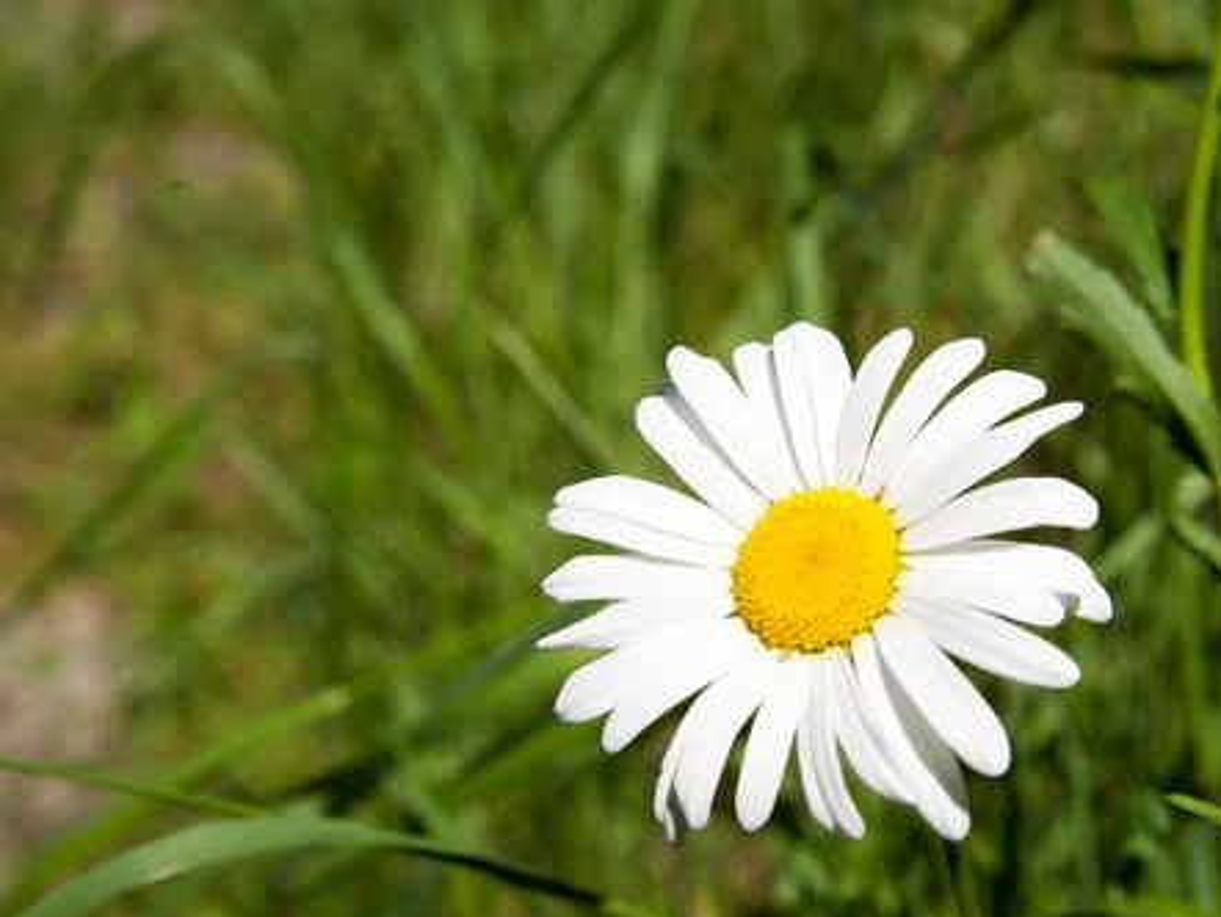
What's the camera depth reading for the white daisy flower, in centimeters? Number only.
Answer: 26.2
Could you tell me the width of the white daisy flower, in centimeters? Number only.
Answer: 5.1
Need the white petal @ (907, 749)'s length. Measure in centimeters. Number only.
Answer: 1.9
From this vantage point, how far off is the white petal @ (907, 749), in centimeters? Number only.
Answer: 25.0
